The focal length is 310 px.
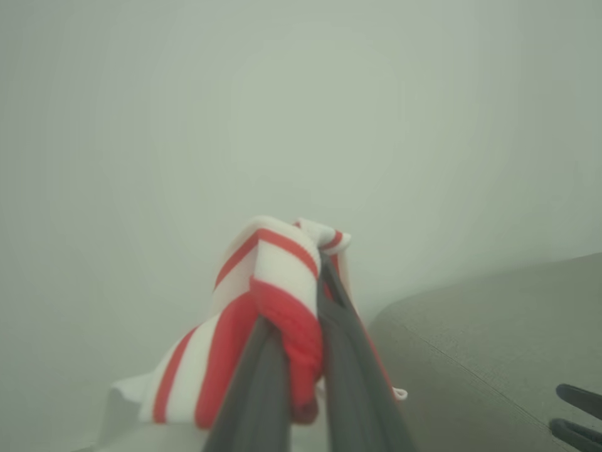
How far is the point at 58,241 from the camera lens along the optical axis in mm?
526

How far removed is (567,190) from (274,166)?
1.082m

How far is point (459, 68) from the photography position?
73.5cm

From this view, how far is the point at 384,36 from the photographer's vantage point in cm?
65.4

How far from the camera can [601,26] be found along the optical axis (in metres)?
0.856

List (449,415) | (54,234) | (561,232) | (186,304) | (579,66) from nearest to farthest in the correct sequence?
1. (449,415)
2. (54,234)
3. (186,304)
4. (579,66)
5. (561,232)

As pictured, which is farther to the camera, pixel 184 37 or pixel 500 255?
pixel 500 255

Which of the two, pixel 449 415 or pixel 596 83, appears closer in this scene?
pixel 449 415

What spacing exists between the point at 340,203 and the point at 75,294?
1.825ft

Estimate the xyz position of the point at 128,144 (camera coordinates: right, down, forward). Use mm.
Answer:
(-292, -139, 532)

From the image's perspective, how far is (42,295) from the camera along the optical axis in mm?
534

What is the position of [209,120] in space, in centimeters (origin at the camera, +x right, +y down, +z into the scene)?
(-16.6, -19.3, 57.1)

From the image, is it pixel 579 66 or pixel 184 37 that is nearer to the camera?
pixel 184 37

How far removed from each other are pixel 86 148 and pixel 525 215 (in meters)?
1.199

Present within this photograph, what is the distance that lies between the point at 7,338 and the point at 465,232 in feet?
3.601

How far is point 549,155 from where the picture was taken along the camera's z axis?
94.0 cm

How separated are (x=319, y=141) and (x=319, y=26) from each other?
0.216m

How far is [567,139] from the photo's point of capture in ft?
3.131

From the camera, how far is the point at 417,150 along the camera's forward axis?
75.7 cm

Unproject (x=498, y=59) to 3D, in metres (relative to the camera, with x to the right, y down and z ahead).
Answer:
(0.509, -0.431, 0.770)

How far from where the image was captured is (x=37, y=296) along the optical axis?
20.90 inches

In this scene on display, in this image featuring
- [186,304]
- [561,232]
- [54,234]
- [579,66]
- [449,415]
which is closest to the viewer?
[449,415]

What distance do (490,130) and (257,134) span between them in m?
0.648
